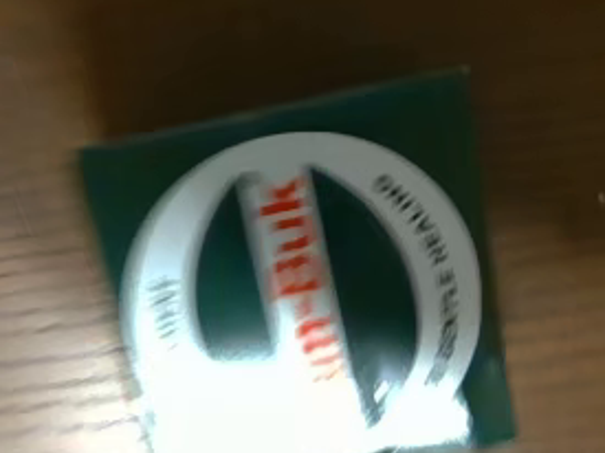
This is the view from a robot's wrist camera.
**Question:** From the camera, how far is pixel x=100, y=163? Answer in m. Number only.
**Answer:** 0.112

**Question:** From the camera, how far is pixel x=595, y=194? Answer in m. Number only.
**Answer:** 0.140

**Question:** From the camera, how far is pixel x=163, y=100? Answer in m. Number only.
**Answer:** 0.133

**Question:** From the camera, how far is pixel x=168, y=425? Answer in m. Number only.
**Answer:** 0.117

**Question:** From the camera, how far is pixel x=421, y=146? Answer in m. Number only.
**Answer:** 0.112

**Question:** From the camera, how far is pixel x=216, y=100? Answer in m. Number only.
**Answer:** 0.133

